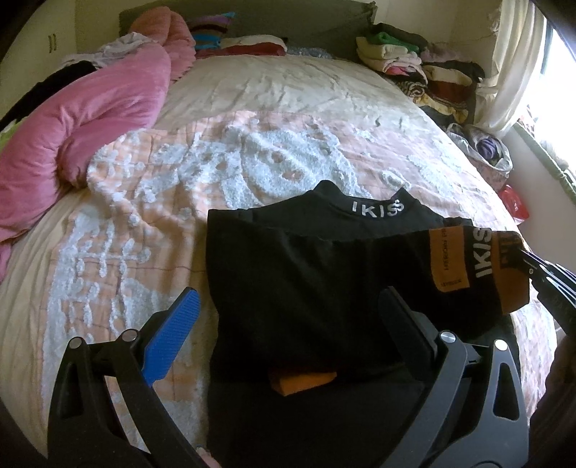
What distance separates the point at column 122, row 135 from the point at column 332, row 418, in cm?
52.0 cm.
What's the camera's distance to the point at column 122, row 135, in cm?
30.9 cm.
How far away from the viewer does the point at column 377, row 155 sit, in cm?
41.0 cm.
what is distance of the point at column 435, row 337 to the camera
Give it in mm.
63 mm.
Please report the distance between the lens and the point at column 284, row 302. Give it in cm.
18.7 cm.
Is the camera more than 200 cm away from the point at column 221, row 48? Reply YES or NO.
NO.
